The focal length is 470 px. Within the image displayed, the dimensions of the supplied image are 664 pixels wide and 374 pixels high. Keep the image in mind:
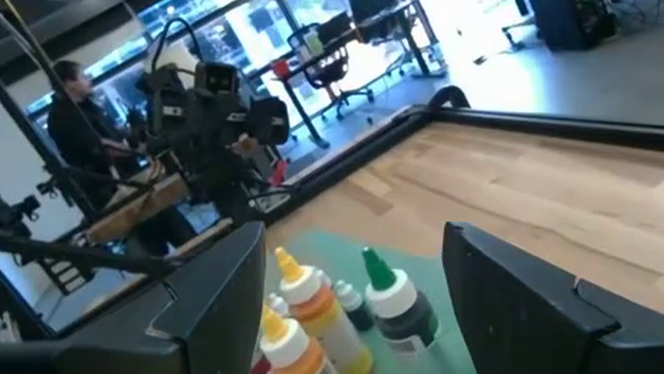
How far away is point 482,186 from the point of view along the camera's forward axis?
53.2 cm

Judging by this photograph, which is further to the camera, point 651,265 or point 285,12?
point 285,12

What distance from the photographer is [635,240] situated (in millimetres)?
345

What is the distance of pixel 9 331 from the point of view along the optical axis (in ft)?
2.174

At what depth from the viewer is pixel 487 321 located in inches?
3.55

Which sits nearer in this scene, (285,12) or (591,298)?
(591,298)

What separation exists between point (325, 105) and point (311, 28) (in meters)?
0.709

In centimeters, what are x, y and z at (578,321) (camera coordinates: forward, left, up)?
(6.6, -3.4, -1.8)

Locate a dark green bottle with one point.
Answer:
(397, 302)

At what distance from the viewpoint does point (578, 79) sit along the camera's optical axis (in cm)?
297.7

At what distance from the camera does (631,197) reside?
38.7cm

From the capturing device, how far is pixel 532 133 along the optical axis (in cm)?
58.1

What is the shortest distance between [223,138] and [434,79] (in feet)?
12.913

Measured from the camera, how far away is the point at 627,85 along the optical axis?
2559 millimetres

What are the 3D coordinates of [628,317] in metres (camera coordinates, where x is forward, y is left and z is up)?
(0.067, -0.042, -0.018)

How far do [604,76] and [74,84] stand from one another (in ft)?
10.772

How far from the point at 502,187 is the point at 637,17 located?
362.6 centimetres

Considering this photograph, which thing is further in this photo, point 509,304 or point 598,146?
point 598,146
